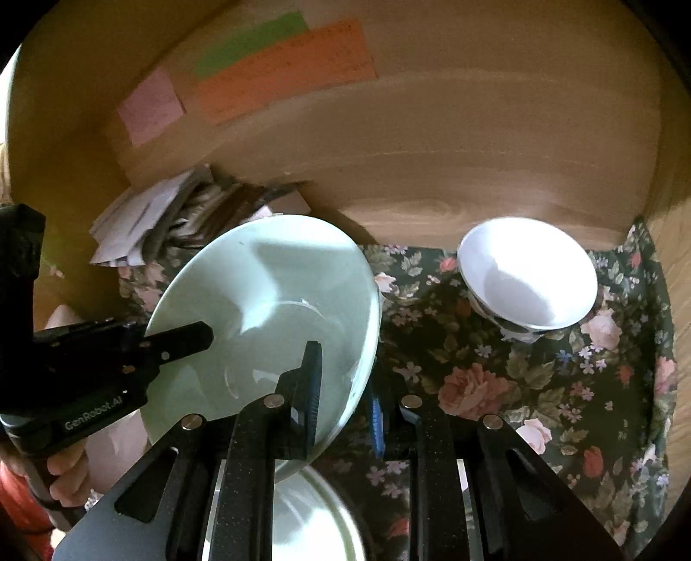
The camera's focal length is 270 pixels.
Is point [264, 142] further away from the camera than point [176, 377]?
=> yes
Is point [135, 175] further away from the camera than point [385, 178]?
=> yes
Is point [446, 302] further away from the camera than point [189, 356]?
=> yes
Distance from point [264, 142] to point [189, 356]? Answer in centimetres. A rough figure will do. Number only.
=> 23
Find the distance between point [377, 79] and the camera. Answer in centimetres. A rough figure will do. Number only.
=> 18
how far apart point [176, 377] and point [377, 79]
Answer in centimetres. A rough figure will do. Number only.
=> 27
